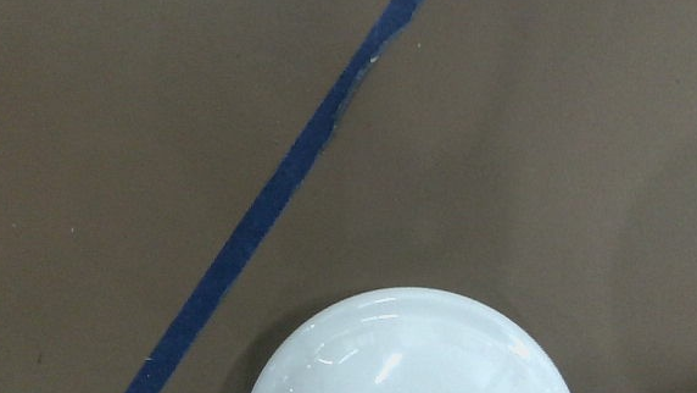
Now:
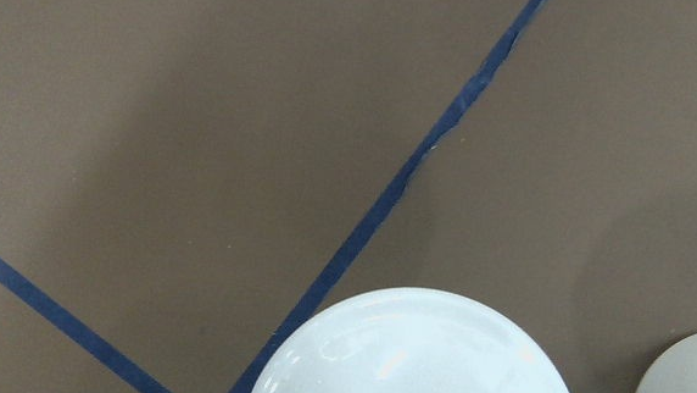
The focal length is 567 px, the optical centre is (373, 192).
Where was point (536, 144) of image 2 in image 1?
[536, 44]
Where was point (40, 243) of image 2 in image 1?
out of view
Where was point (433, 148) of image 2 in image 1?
[374, 60]
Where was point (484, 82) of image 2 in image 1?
out of view
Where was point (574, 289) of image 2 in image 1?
[609, 268]
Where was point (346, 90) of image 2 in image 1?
out of view
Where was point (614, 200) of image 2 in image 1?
[666, 124]
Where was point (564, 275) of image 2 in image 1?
[592, 246]
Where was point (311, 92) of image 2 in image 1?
out of view
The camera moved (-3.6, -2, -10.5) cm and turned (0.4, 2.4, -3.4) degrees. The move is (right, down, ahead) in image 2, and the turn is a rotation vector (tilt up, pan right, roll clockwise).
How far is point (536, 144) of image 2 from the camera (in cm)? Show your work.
In image 1: (536, 44)
Lens distortion: small
Corrected for the turn = (536, 44) rotated by (-0.4, -2.4, 3.4) degrees = (519, 59)
Shift in y = 59 − 144 = -85 px
Pixels from centre = 59 − 192 = -133 px
Depth = (focal length × move down − pixels from centre × move ahead) ÷ shift = (567 × (-2) − (-133) × (-10.5)) ÷ (-85) = (-1134 − 1396.5) ÷ (-85) = -2530.5 ÷ (-85) = 29.8 cm
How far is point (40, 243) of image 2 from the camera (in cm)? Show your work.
In image 1: out of view, so can't triangulate
Estimated depth ≈ 29.3 cm
